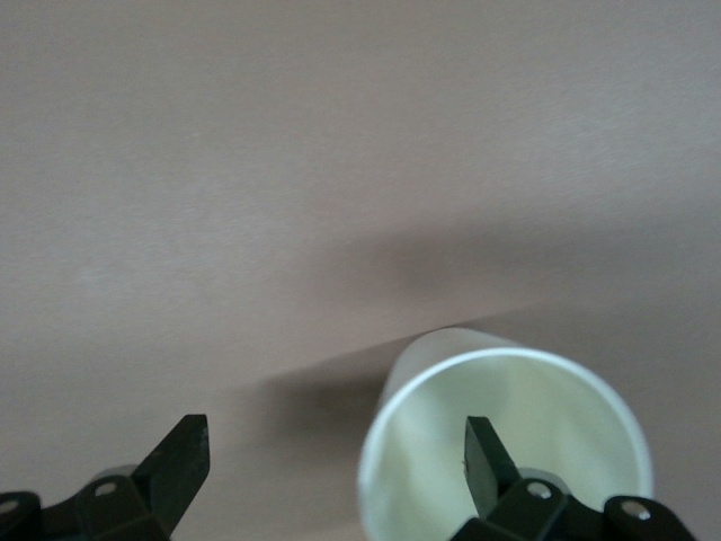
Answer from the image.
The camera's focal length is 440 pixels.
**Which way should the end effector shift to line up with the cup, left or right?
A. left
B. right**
B

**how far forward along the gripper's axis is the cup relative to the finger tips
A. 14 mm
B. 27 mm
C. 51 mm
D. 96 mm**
A

